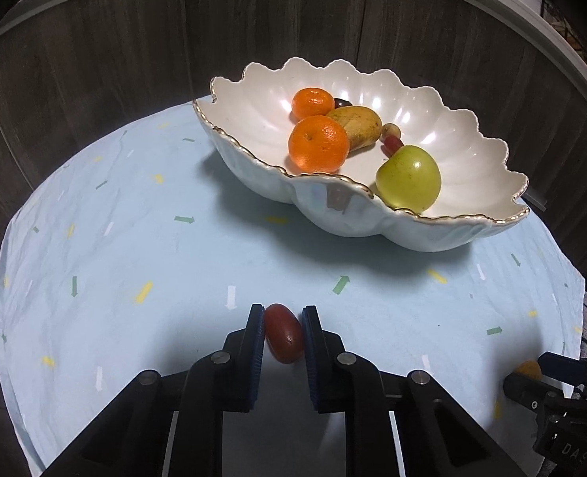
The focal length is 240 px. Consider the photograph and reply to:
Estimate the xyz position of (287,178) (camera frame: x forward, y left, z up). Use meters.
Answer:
(0.102, 0.003, 0.026)

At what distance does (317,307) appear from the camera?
130 millimetres

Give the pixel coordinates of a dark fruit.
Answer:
(342, 102)

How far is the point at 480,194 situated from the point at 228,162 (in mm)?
207

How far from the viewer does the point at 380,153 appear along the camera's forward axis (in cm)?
22.0

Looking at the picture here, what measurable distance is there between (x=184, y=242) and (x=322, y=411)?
0.423 feet

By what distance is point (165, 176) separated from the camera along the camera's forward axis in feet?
0.616

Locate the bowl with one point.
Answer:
[463,227]

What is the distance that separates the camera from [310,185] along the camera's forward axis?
0.306 feet

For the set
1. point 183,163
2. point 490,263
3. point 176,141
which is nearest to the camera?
point 490,263

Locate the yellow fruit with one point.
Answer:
(527, 369)

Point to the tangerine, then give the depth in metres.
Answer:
(313, 103), 0.217 metres

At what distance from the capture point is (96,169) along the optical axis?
0.195m

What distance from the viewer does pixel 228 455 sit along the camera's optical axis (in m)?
0.076

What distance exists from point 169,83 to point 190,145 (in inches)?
14.18

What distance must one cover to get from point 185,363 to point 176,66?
1.920 ft

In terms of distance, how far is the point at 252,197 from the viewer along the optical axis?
0.178m

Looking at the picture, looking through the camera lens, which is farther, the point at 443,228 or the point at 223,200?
the point at 223,200

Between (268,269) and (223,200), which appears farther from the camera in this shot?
(223,200)

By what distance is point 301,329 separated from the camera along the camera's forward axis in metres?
0.113

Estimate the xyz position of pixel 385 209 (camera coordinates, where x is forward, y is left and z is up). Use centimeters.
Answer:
(9.0, -3.6, 1.2)
